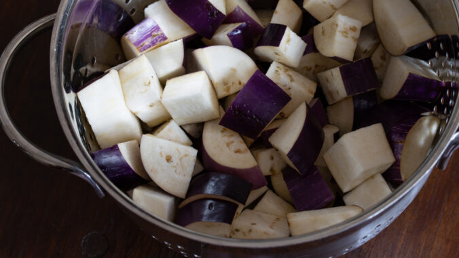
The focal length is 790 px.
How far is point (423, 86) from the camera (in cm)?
43.2
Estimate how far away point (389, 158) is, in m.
0.419
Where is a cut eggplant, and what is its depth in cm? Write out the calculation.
Position in the image: (108, 111)
Edge pixels: (95, 80), (122, 142)
Size in pixels = √((122 - 95)² + (142 - 80)²) = 68 px
Actual size ≈ 3.6 cm
Depth = focal length · actual size / size in pixels = 790 · 3.6 / 68 = 41.8 cm
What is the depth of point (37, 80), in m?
0.479
